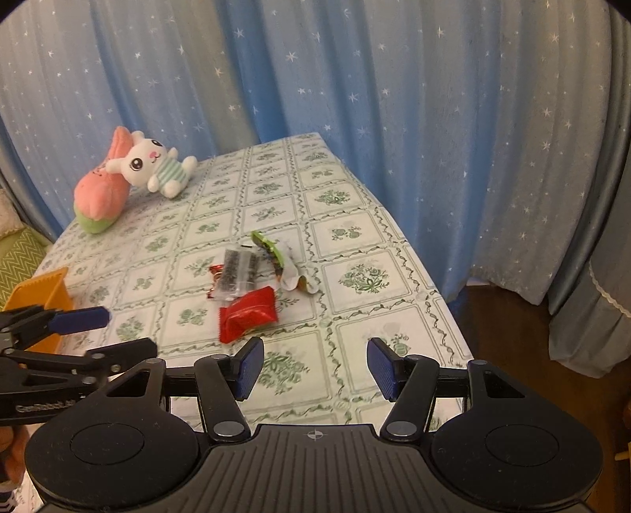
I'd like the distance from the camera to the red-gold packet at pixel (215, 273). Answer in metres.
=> 0.353 m.
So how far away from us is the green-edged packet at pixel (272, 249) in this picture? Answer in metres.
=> 0.340 m.
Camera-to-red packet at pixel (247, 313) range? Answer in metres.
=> 0.278 m.
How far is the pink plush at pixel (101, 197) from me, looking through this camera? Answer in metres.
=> 0.474 m.
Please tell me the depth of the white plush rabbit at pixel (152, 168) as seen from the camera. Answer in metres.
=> 0.527 m.
